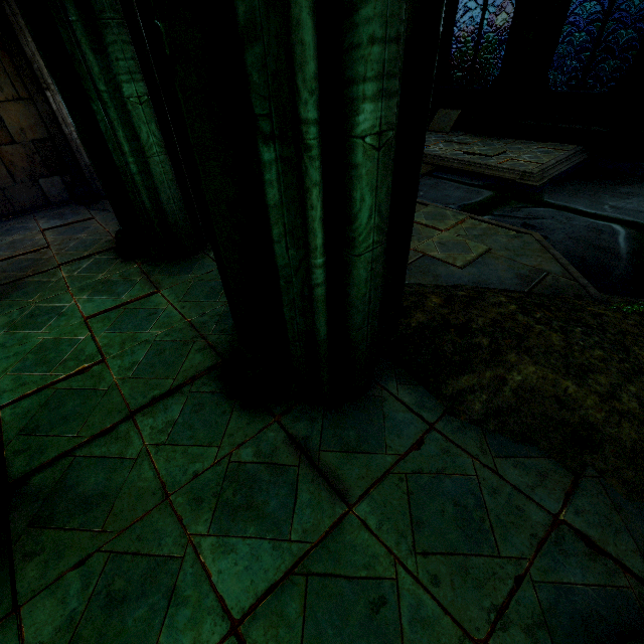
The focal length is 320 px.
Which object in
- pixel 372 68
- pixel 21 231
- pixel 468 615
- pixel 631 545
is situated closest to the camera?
pixel 372 68

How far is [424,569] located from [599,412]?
1.58 metres

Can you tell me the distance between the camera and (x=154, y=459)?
2.20 metres

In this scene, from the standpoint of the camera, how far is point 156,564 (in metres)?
1.75

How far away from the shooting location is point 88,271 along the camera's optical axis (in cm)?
424

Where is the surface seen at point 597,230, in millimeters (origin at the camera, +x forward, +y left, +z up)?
(5547, -4741, 1569)

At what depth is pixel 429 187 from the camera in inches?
298

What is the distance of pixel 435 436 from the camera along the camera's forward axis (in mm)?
2252

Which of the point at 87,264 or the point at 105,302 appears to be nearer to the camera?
the point at 105,302

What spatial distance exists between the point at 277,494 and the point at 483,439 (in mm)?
1434

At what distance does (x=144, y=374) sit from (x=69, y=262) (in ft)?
9.44

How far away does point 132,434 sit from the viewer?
7.78 ft

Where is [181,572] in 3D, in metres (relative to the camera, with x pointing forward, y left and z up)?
(1.71, 0.75, -1.33)

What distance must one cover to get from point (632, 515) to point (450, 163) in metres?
8.45

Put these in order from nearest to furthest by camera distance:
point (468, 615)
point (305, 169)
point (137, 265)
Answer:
1. point (305, 169)
2. point (468, 615)
3. point (137, 265)

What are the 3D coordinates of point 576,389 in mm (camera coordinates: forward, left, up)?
(2275, -1795, -480)

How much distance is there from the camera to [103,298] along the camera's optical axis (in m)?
3.70

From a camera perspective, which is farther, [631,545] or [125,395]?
[125,395]

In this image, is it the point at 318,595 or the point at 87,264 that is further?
the point at 87,264

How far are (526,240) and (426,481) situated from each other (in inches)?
165

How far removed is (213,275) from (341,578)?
3.38 m

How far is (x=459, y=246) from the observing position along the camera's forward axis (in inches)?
183

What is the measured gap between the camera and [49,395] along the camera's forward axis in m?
2.67
